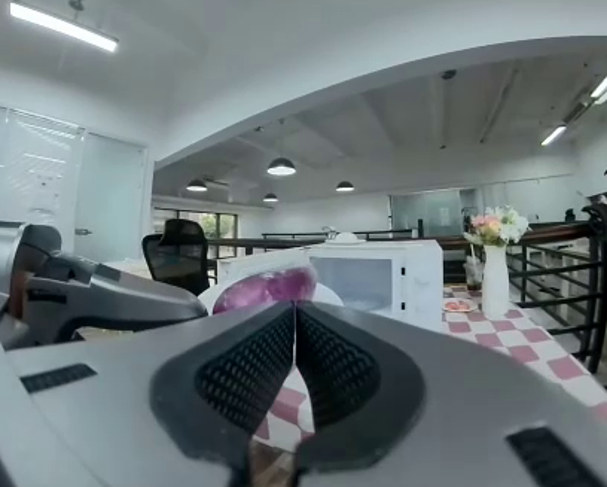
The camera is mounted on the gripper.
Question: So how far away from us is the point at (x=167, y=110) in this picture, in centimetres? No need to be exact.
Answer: 283 centimetres

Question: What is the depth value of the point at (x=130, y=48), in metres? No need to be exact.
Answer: 1.87 metres

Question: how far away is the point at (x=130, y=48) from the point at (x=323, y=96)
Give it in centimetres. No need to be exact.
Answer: 297 centimetres

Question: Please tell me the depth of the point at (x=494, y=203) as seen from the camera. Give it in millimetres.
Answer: 4276 millimetres

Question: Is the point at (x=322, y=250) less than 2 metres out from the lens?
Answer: yes

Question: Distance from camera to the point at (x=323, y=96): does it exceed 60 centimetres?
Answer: yes

